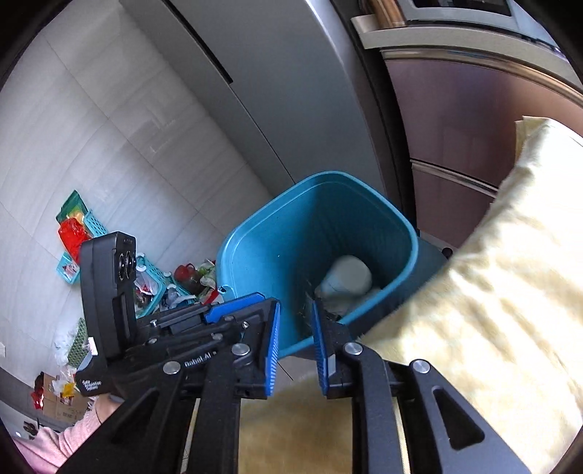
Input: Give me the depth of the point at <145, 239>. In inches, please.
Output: Around 42.8 inches.
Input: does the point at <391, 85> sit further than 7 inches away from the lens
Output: yep
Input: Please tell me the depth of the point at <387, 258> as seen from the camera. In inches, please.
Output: About 10.0 inches.
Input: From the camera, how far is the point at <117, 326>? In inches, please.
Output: It's about 3.7 inches away.
